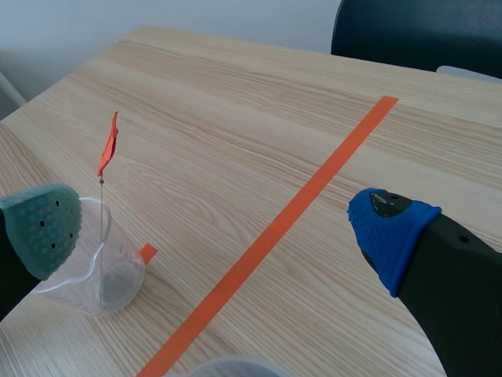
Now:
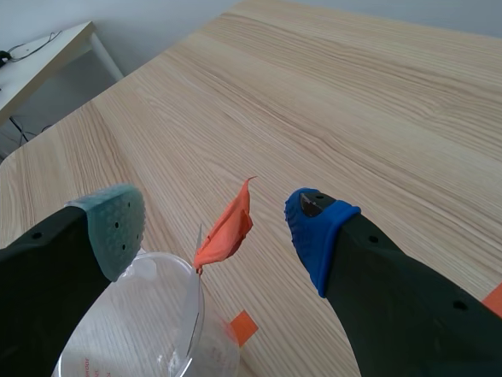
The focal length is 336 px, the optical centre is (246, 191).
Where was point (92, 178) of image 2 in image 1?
[12, 183]
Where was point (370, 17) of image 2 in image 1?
[232, 39]
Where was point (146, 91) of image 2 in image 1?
[55, 109]
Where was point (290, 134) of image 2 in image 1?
[176, 127]
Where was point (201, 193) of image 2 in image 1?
[110, 177]
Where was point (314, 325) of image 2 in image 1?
[194, 239]
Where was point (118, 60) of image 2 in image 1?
[20, 87]
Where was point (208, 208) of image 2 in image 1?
[117, 186]
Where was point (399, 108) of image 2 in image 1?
[248, 100]
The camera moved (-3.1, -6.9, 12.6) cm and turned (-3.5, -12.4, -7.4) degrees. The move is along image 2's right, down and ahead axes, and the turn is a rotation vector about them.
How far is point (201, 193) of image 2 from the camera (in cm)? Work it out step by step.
Same point in image 1: (110, 177)
Lens distortion: small
Corrected for the turn = (110, 177) rotated by (3.5, 12.4, 7.4) degrees = (192, 146)
Disparity in y = 146 - 193 = -47 px
Pixels from centre = 146 - 191 = -45 px
Depth = (focal length * move down - pixels from centre * move ahead) / disparity = (336 * (-6.9) - (-45) * 12.6) / (-47) = (-2318.4 - (-567)) / (-47) = -1751.4 / (-47) = 37.3 cm
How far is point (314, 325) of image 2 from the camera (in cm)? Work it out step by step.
Same point in image 1: (194, 239)
Lens distortion: small
Corrected for the turn = (194, 239) rotated by (3.5, 12.4, 7.4) degrees = (263, 215)
Disparity in y = 215 - 325 = -110 px
Pixels from centre = 215 - 191 = 24 px
Depth = (focal length * move down - pixels from centre * move ahead) / disparity = (336 * (-6.9) - 24 * 12.6) / (-110) = (-2318.4 - 302.4) / (-110) = -2620.8 / (-110) = 23.8 cm
